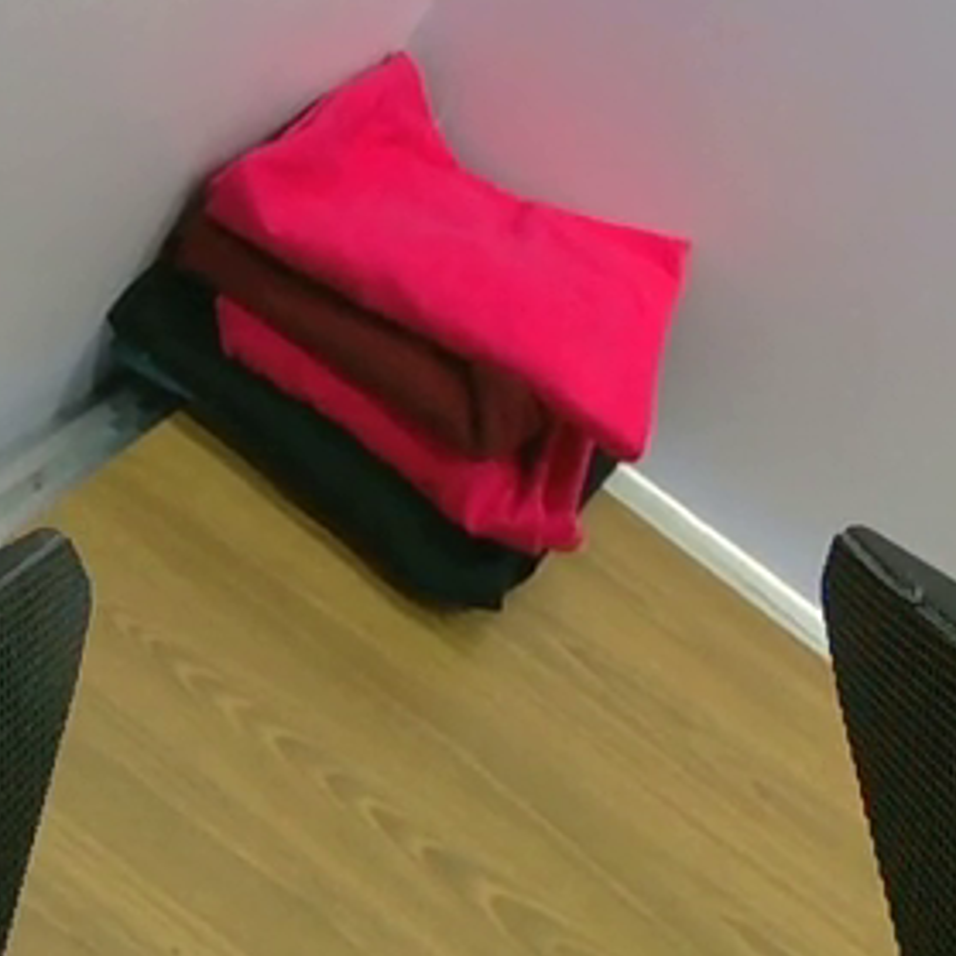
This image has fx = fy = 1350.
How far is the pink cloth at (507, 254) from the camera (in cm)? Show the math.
Physical size ~ 21.7 cm
Edges: (294, 129), (663, 346)
Size in the image = sqrt((663 - 294)**2 + (346 - 129)**2) = 428 px
Depth = focal length * physical size / size in the image = 1350 * 21.7 / 428 = 68.4 cm
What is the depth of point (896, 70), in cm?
71.1
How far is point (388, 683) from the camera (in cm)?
61.7
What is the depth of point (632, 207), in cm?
78.7
